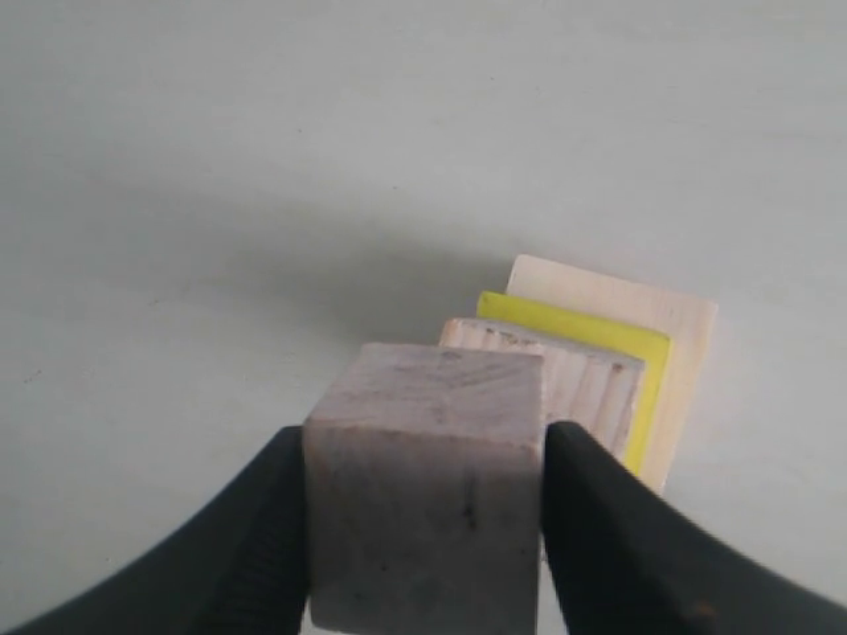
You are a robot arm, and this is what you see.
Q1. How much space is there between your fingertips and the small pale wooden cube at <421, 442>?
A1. Estimated at 0.024 meters.

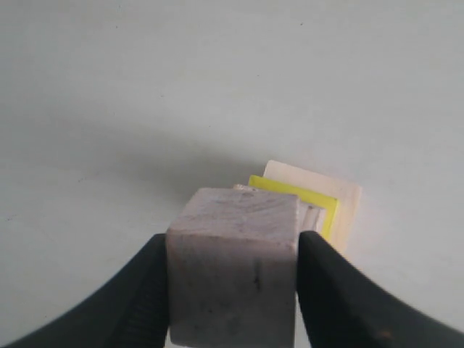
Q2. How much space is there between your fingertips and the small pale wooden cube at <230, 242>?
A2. Estimated at 0.024 meters.

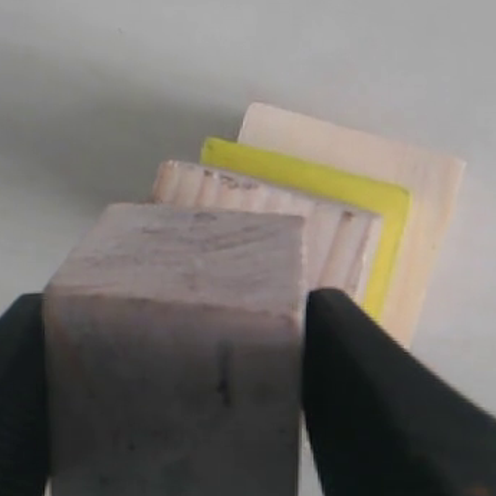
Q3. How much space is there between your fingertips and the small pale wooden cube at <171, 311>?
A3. Estimated at 0.025 meters.

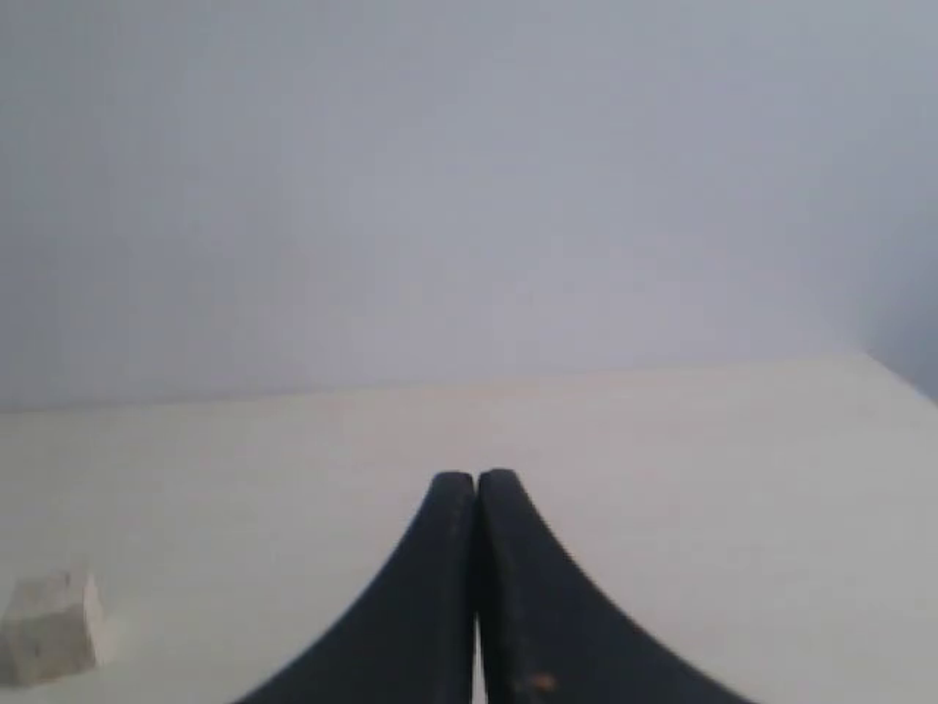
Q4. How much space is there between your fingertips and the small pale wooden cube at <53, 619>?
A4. Estimated at 0.376 meters.

